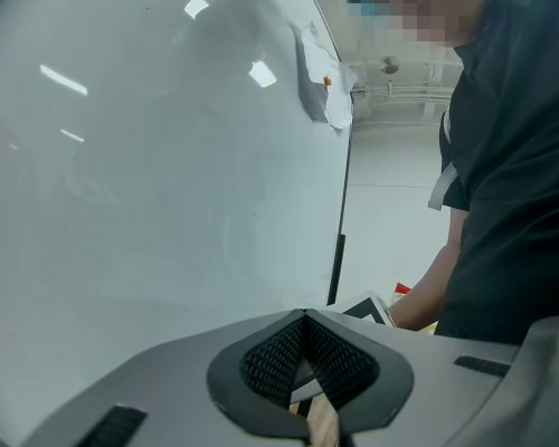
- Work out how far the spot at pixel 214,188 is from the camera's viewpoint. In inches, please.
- 5.9 in
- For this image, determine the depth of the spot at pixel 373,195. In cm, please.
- 179.6 cm
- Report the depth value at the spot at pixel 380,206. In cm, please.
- 173.4 cm
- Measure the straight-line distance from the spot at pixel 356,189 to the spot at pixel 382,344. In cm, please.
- 211.9 cm
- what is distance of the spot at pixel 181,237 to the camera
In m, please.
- 0.131 m
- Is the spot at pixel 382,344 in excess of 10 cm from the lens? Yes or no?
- no
